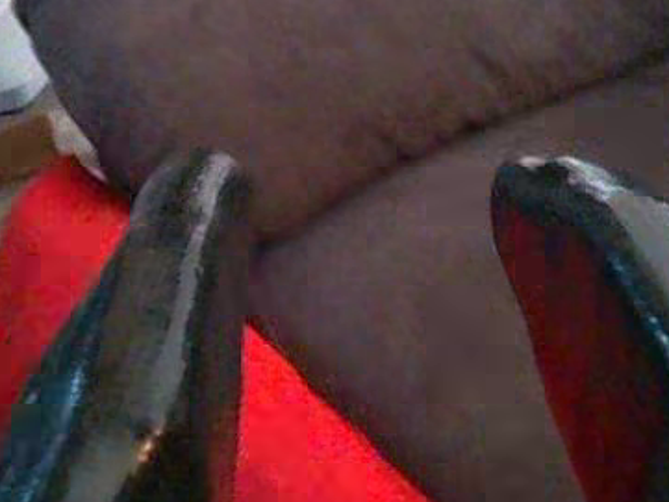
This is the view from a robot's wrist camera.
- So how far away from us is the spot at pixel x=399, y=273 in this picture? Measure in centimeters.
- It's roughly 42.7 cm from the lens.
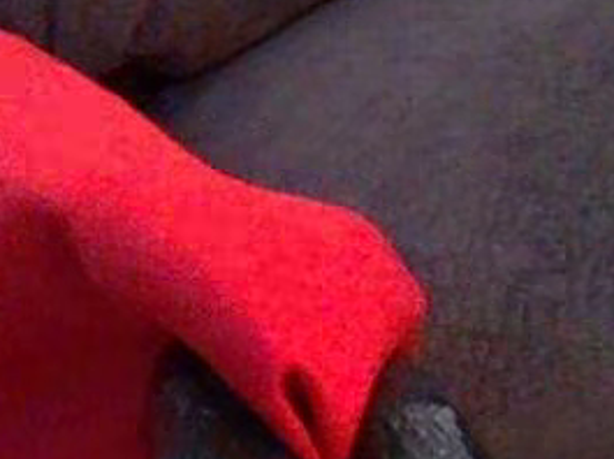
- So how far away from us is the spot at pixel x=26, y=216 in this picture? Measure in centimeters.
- It's roughly 9.5 cm from the lens.
